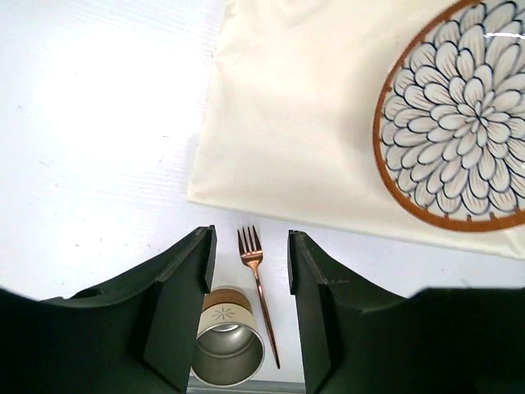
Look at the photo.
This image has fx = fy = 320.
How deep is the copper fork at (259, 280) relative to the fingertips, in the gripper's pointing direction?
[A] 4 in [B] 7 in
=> [A]
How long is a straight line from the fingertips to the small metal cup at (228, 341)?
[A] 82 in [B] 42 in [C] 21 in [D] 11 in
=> [D]
